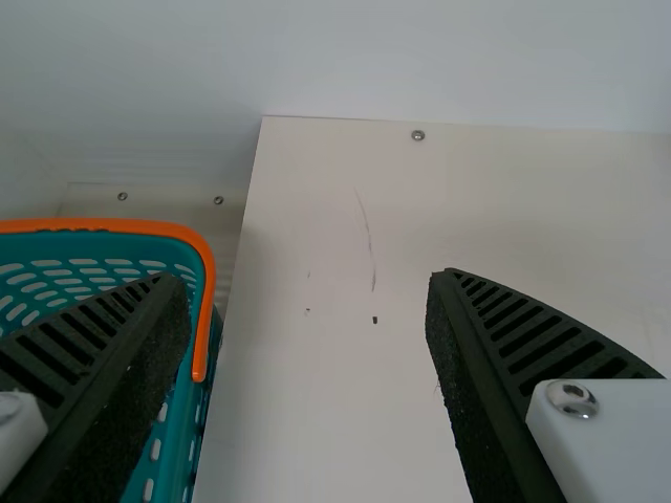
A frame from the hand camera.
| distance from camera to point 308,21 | 349 millimetres |
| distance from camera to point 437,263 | 371 millimetres |
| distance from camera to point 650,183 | 407 millimetres |
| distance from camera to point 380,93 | 413 millimetres |
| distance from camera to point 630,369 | 72 millimetres |
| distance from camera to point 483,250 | 376 millimetres |
